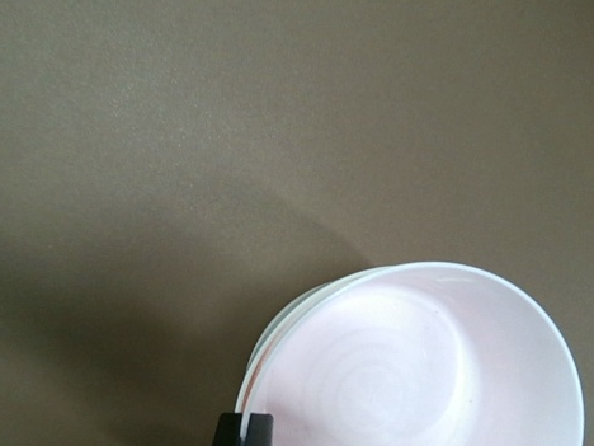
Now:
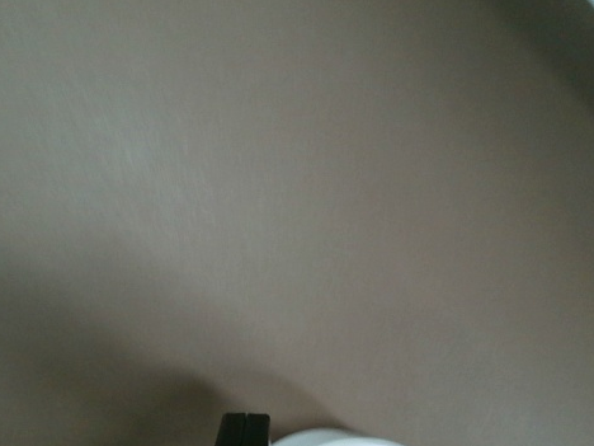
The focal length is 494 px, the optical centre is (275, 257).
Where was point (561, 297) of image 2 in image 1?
out of view
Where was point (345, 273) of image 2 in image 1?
[382, 98]
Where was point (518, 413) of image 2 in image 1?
[589, 274]
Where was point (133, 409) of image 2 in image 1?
[137, 260]
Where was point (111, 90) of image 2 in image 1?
out of view
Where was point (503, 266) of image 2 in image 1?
[573, 93]
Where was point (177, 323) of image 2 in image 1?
[181, 156]
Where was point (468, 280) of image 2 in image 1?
[531, 110]
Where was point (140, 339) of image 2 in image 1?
[139, 176]
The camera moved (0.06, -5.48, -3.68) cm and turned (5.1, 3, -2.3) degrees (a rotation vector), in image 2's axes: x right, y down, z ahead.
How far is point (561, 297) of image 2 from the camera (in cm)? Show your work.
Same point in image 1: out of view, so can't triangulate
Depth by eye: about 28.8 cm
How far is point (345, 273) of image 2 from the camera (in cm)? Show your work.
Same point in image 1: (382, 98)
Lens distortion: small
With the camera's turn undone = (382, 98) rotated by (-5.1, -3, 2.3) degrees = (358, 150)
Disparity in y = 150 - 273 = -123 px
Pixels from centre = 150 - 257 = -107 px
Depth = (focal length * move down - pixels from centre * move ahead) / disparity = (494 * (-5.48) - (-107) * (-3.68)) / (-123) = (-2707.12 - 393.76) / (-123) = -3100.88 / (-123) = 25.2 cm
